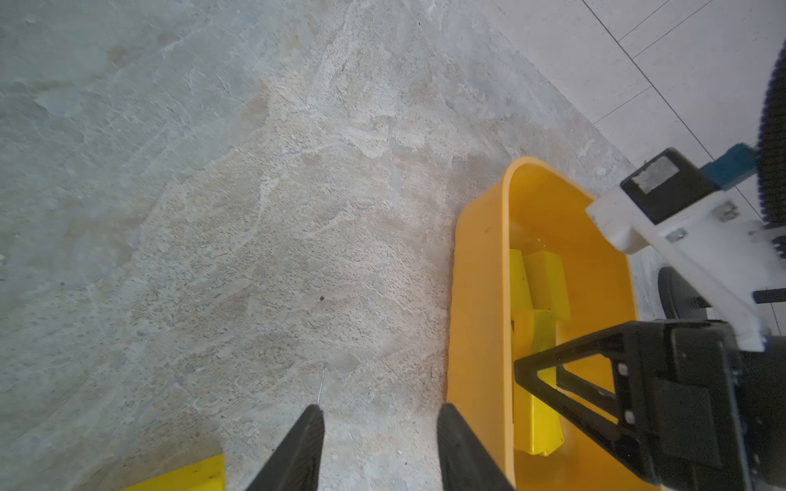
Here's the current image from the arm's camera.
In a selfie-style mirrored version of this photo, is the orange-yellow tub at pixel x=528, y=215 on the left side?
yes

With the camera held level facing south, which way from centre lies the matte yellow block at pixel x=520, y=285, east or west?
west

